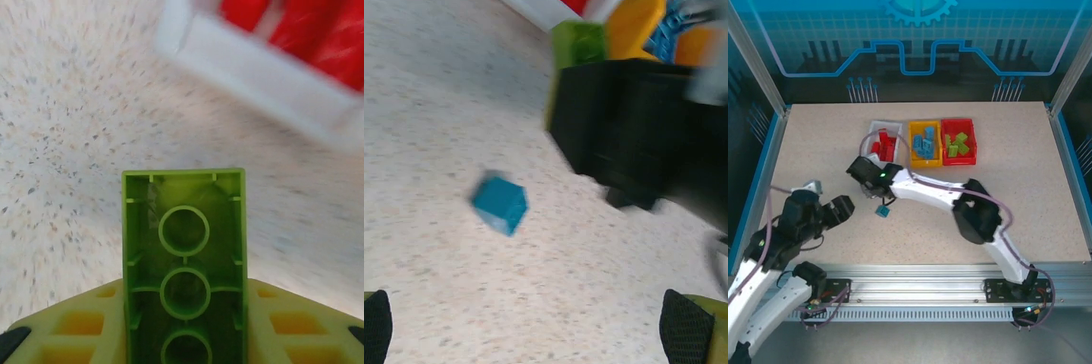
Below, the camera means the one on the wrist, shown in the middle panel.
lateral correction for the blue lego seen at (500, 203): Left
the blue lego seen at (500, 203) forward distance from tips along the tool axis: 175 mm
